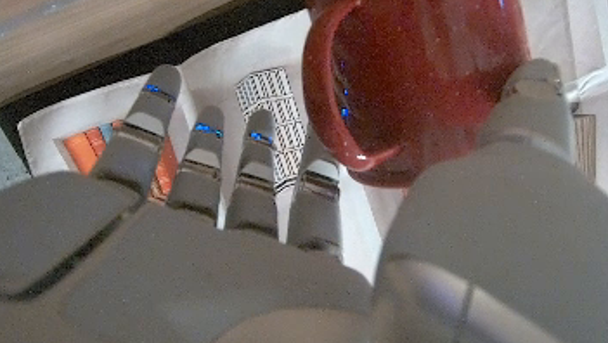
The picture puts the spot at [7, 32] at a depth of 26.5 cm.
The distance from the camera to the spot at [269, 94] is 44.9 cm.
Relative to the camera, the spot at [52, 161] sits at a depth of 48.2 cm.
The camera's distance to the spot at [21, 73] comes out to 38.8 cm.
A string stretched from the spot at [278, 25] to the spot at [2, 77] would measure 27.4 cm.
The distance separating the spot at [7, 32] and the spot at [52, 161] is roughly 25.2 cm.
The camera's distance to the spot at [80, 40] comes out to 35.8 cm.
